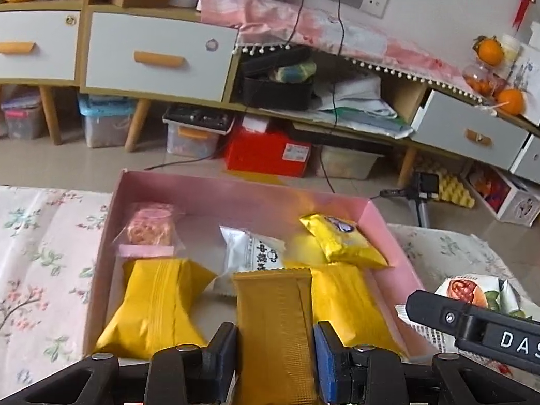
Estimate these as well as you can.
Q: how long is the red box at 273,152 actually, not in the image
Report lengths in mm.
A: 238
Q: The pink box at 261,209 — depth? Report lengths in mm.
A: 375
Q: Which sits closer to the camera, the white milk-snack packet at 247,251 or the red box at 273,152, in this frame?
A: white milk-snack packet
